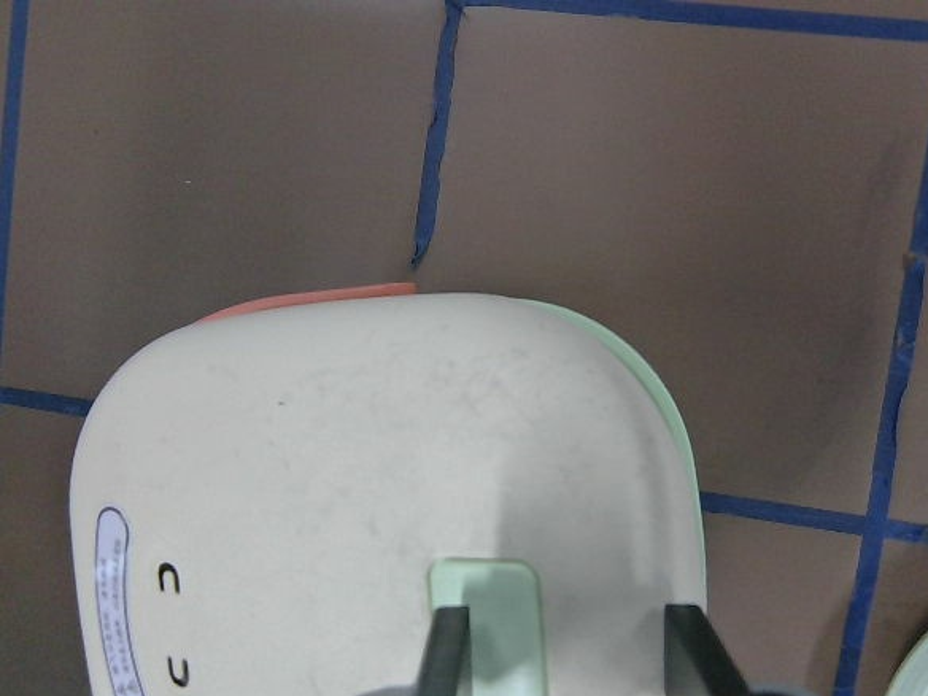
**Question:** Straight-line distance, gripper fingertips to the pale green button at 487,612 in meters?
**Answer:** Roughly 0.020 meters.

